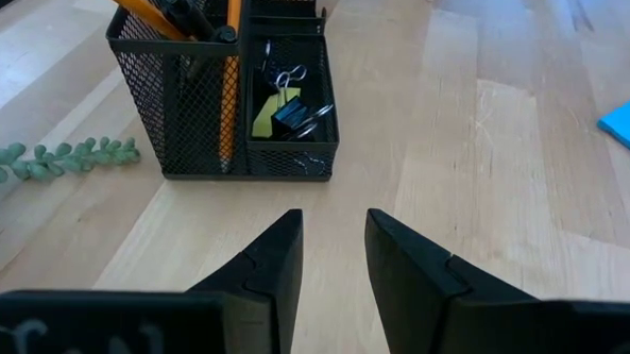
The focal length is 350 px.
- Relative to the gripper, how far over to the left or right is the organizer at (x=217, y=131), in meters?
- Just about 0.052 m left.
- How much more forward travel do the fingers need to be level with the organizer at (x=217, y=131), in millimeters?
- 84 mm ahead.
